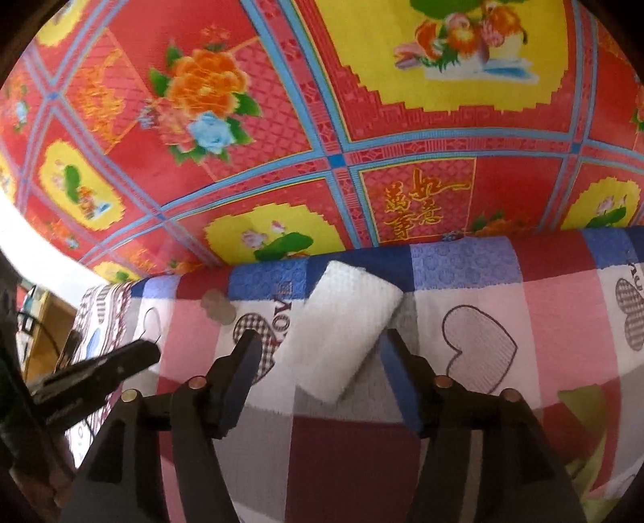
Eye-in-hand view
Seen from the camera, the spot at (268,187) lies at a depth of 5 in.
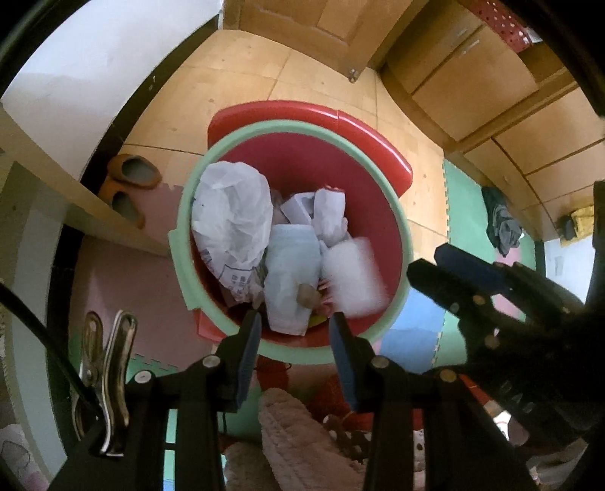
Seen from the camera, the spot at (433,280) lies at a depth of 4 in.
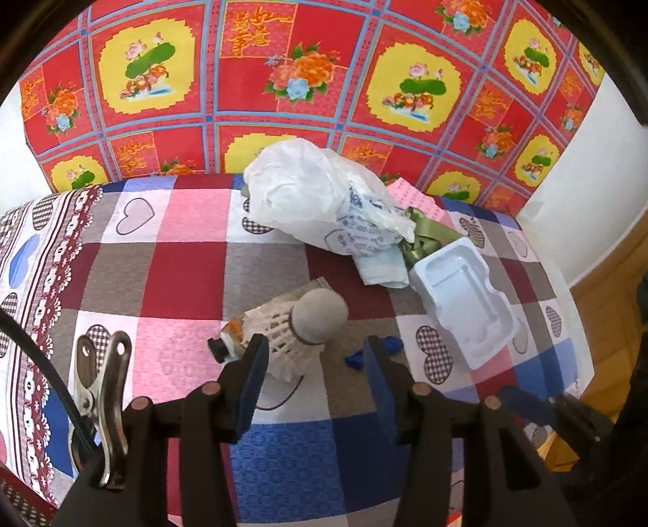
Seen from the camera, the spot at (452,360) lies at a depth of 8 in.
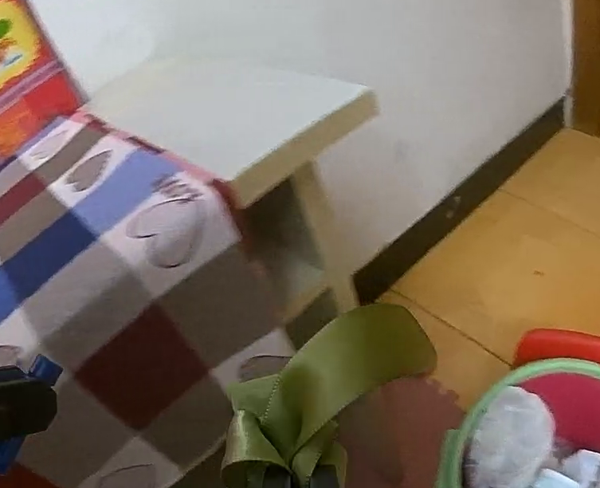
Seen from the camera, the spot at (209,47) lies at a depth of 27 in.
